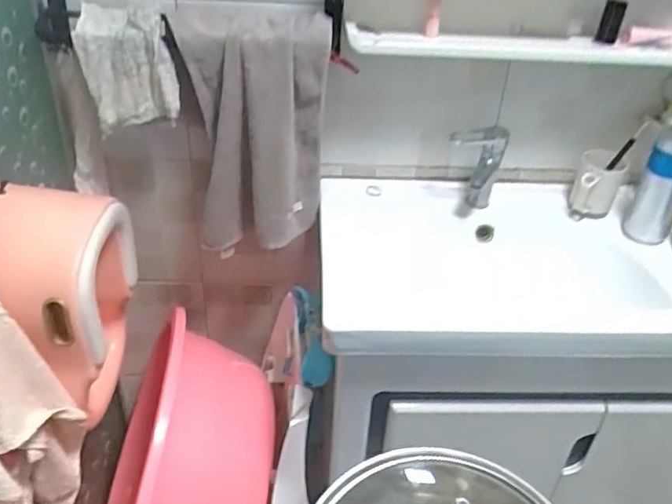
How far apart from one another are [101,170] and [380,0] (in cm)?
64.6

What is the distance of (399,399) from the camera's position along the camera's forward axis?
90.6 centimetres

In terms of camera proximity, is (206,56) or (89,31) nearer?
(206,56)

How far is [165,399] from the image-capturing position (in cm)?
107.7

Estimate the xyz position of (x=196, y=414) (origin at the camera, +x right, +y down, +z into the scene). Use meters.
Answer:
(-0.260, 0.304, 1.060)

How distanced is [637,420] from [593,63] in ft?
2.052

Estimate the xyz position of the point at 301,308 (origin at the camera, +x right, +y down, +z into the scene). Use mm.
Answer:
(-63, 103, 1041)

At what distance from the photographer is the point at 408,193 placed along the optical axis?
1.152 m

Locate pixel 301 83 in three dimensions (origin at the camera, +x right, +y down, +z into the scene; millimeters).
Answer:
(-55, -270, 912)

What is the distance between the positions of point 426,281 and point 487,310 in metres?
0.137

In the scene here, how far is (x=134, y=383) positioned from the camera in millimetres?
1459

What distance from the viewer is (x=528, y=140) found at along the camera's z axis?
1175mm

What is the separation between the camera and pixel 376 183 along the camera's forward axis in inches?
45.53

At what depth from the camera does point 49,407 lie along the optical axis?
0.787m

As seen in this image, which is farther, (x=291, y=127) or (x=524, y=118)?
(x=524, y=118)

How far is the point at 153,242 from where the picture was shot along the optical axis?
1338 mm

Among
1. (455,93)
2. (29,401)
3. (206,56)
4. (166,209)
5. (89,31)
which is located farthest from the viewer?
(166,209)

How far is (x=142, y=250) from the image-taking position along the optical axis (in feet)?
4.472

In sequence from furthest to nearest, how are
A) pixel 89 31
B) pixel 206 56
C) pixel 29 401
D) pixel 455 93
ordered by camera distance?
pixel 455 93 → pixel 89 31 → pixel 206 56 → pixel 29 401

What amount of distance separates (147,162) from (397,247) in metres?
0.529

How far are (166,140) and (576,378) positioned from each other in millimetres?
803

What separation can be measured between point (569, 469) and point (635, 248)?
426 mm
